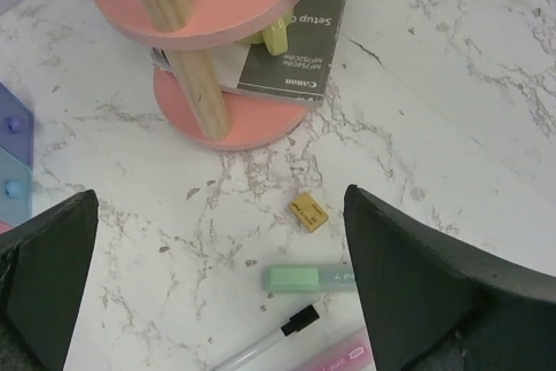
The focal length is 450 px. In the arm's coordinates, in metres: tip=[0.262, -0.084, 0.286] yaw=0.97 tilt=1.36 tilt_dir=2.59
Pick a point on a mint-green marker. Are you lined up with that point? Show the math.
Mint-green marker: pixel (283, 278)
Going straight down, the gripper lands at: (289, 305)
Gap right in the image: about -0.003 m
Gap up in the image: about 0.020 m
Image right, in the arm's axes = (cos(yaw), sin(yaw)) = (cos(0.97), sin(0.97)) = (0.565, 0.825)
Image up, in the arm's axes = (-sin(yaw), cos(yaw)) = (-0.825, 0.565)
Move = gap right * image right + gap up * image up = -0.003 * (0.565, 0.825) + 0.020 * (-0.825, 0.565) = (-0.018, 0.009) m
Goal = tip + move = (0.262, -0.084) + (-0.018, 0.009) = (0.244, -0.075) m
Length of the move = sqrt((-0.018)^2 + 0.009^2) = 0.02012 m
Lined up (within 0.02 m)? 0.02012 >= 0.02, so no
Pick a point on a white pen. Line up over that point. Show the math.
White pen: pixel (302, 318)
Going straight down, the gripper lands at: (289, 305)
Gap right in the image: about 0.011 m
Gap up in the image: about -0.012 m
Image right, in the arm's axes = (cos(yaw), sin(yaw)) = (cos(0.97), sin(0.97)) = (0.565, 0.825)
Image up, in the arm's axes = (-sin(yaw), cos(yaw)) = (-0.825, 0.565)
Move = gap right * image right + gap up * image up = 0.011 * (0.565, 0.825) + (-0.012) * (-0.825, 0.565) = (0.016, 0.002) m
Goal = tip + move = (0.262, -0.084) + (0.016, 0.002) = (0.278, -0.082) m
Length of the move = sqrt(0.016^2 + 0.002^2) = 0.016 m
Lined up already (within 0.02 m)? 0.016 < 0.02, so yes
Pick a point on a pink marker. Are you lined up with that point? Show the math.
Pink marker: pixel (350, 355)
Going straight down, the gripper lands at: (289, 305)
Gap right in the image: about 0.046 m
Gap up in the image: about -0.041 m
Image right, in the arm's axes = (cos(yaw), sin(yaw)) = (cos(0.97), sin(0.97)) = (0.565, 0.825)
Image up, in the arm's axes = (-sin(yaw), cos(yaw)) = (-0.825, 0.565)
Move = gap right * image right + gap up * image up = 0.046 * (0.565, 0.825) + (-0.041) * (-0.825, 0.565) = (0.060, 0.015) m
Goal = tip + move = (0.262, -0.084) + (0.060, 0.015) = (0.322, -0.069) m
Length of the move = sqrt(0.060^2 + 0.015^2) = 0.062 m
Lined up (within 0.02 m)? 0.062 >= 0.02, so no
